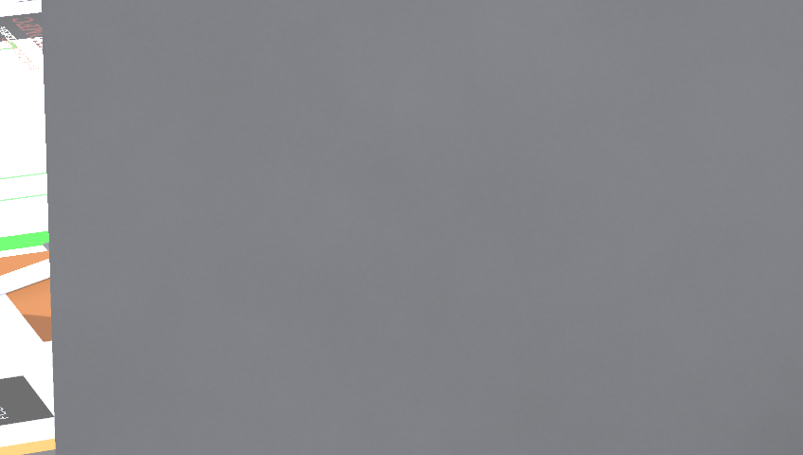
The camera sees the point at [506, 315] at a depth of 0.63 meters.
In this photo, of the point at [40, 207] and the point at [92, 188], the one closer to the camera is the point at [92, 188].
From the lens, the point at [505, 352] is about 0.63 meters away.
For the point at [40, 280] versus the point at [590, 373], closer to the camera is the point at [590, 373].
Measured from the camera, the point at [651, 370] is 0.63 meters away.
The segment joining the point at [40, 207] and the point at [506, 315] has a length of 0.59 meters.
